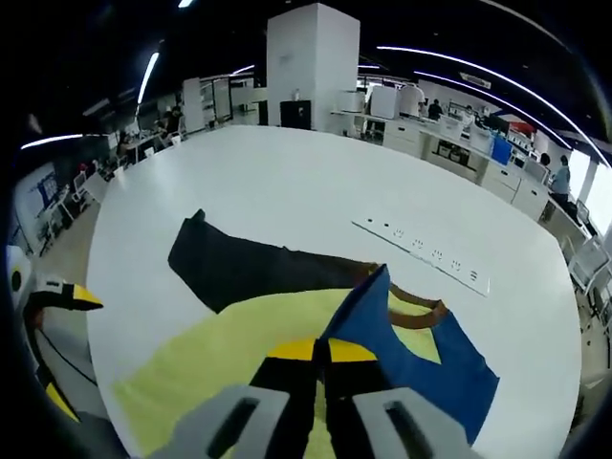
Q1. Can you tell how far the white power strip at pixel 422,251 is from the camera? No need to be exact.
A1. 13 in.

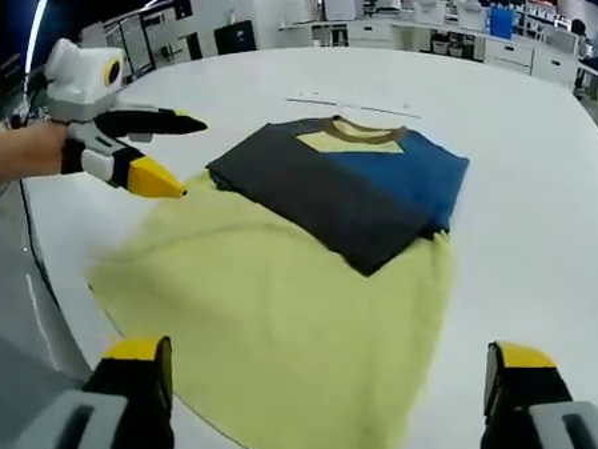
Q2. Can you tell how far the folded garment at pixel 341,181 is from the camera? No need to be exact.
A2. 13 in.

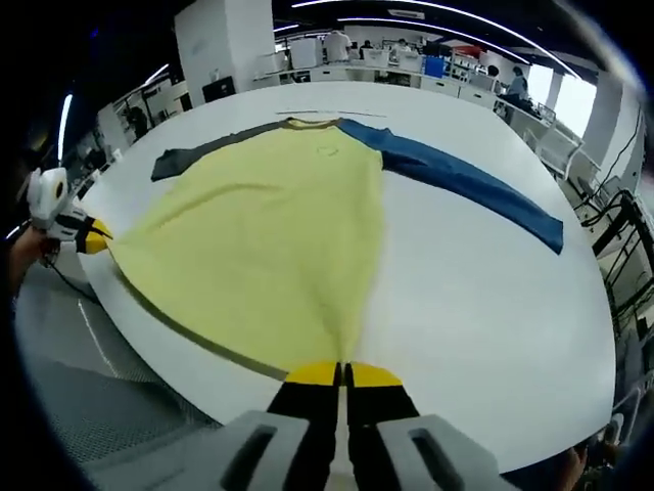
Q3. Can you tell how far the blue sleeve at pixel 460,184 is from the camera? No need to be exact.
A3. 9 in.

